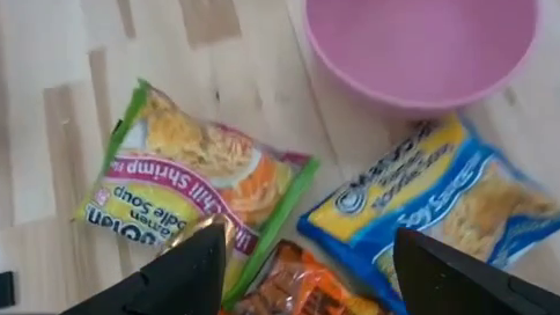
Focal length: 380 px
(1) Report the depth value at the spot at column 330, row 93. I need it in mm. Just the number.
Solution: 307
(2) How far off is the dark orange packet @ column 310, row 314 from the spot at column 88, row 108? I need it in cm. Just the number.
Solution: 24.0
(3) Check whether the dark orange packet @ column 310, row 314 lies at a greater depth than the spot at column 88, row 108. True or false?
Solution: False
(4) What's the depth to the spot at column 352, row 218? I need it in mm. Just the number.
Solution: 246
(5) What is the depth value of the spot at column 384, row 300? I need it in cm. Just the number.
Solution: 23.0
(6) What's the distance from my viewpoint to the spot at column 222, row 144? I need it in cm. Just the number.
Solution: 25.4
